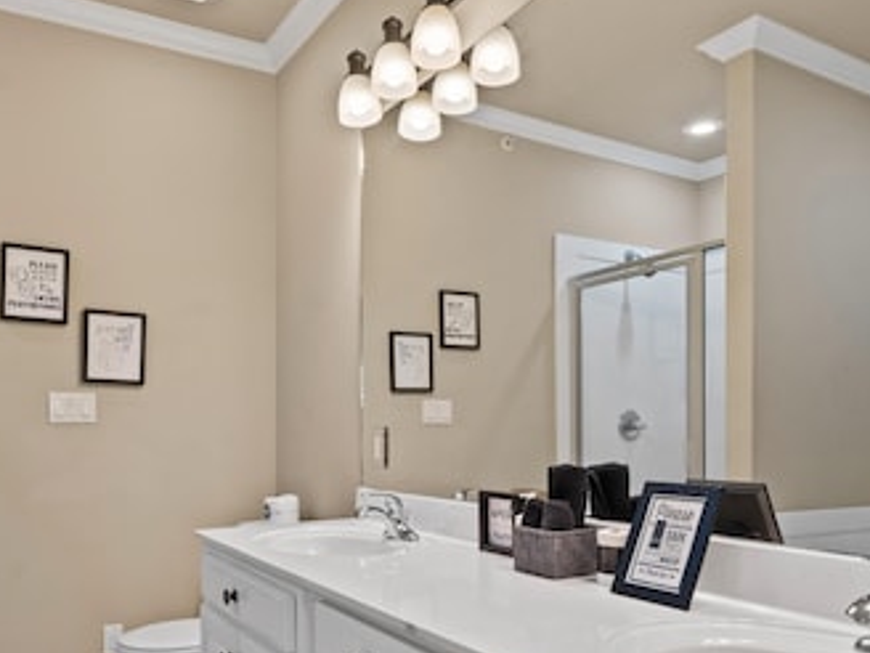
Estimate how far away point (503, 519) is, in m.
1.838
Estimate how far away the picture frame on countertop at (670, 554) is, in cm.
131.8
